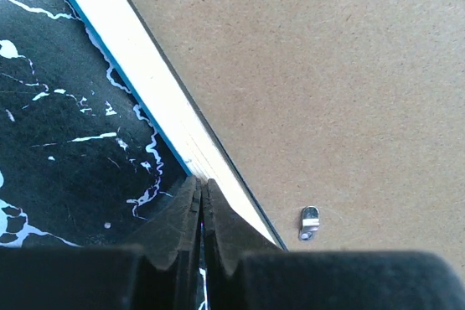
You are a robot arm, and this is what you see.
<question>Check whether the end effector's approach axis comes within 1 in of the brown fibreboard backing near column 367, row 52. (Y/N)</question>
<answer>N</answer>
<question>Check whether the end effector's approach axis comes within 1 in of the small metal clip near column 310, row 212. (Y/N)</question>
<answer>N</answer>
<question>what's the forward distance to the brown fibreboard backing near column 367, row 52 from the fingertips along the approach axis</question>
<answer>Still 5.0 cm.</answer>
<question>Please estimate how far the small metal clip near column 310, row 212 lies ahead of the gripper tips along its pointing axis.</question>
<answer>1.2 cm in the pointing direction.</answer>
